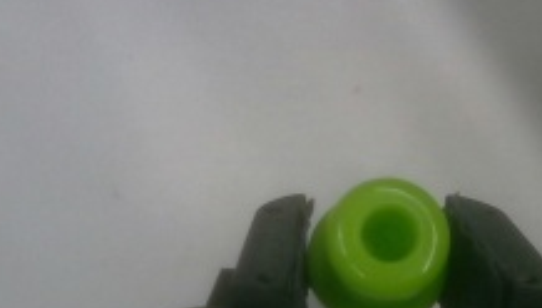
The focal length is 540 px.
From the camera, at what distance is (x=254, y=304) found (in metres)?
0.068

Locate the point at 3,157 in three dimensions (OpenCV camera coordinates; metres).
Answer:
(-0.071, 0.001, 0.154)

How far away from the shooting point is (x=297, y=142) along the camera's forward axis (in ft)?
0.487

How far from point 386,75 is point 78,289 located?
0.100 metres

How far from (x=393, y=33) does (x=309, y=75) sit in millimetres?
29

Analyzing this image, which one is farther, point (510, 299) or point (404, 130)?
point (404, 130)

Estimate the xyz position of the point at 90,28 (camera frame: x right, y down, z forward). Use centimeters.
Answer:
(-5.2, -3.6, 16.9)

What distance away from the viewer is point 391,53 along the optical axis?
0.518 feet

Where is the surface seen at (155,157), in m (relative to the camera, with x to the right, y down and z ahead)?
(-0.031, 0.001, 0.150)

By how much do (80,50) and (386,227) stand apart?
11.6cm

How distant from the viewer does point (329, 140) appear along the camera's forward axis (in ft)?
0.486

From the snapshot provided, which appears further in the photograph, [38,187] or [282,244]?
[38,187]

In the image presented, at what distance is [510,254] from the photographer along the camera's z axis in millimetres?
74

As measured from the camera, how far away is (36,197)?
5.84 inches

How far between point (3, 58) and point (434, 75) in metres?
0.124

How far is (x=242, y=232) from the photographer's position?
140 mm

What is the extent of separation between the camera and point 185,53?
16.3 centimetres

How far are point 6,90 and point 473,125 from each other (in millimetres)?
132

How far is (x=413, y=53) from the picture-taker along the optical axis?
0.516ft
